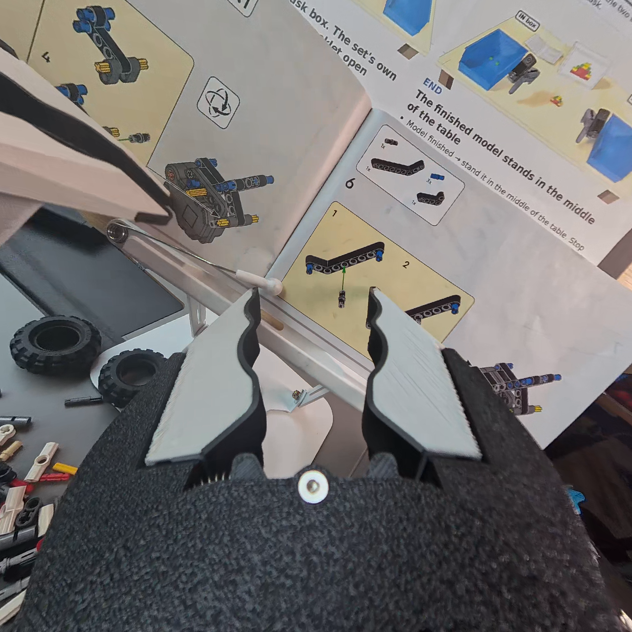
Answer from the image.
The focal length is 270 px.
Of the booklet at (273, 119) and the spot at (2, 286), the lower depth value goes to the booklet at (273, 119).
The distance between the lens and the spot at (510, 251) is 13.6 centimeters.
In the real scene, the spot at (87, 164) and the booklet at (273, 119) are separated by 8.7 centimeters, point to point.
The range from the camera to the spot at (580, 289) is 13.2 centimeters.
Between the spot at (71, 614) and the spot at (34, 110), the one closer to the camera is the spot at (71, 614).
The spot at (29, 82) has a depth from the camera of 9.9 centimeters.
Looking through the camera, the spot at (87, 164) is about 9.9 centimeters away.
